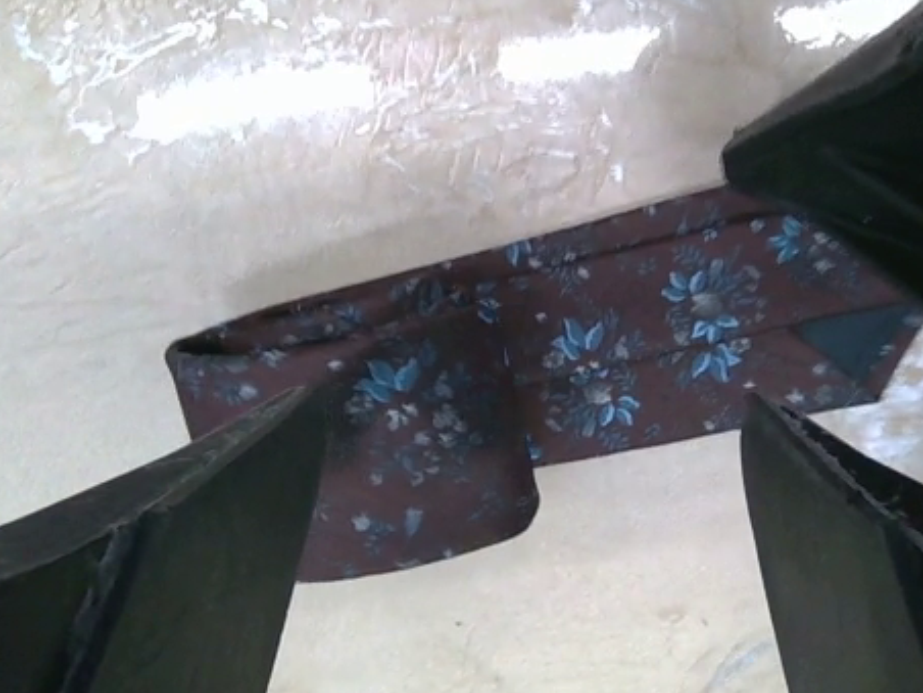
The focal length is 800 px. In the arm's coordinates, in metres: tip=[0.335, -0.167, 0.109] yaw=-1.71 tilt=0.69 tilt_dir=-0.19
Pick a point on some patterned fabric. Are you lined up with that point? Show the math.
Patterned fabric: at (623, 332)
Spot straight below the gripper: (529, 313)
Error right in the picture ≈ 0.029 m
Error up in the picture ≈ -0.005 m
Picture right, in the arm's axes = (cos(yaw), sin(yaw)) = (cos(-1.71), sin(-1.71)) = (-0.139, -0.990)
Picture up, in the arm's axes = (-sin(yaw), cos(yaw)) = (0.990, -0.139)
Move = error right · picture right + error up · picture up = 0.029 · (-0.139, -0.990) + (-0.005) · (0.990, -0.139) = (-0.009, -0.028) m
Target = tip + move = (0.335, -0.167) + (-0.009, -0.028) = (0.326, -0.195) m
Distance to move = √((-0.009)² + (-0.028)²) = 0.029 m
Lined up (within 0.02 m)? 0.029 ≥ 0.02, so no
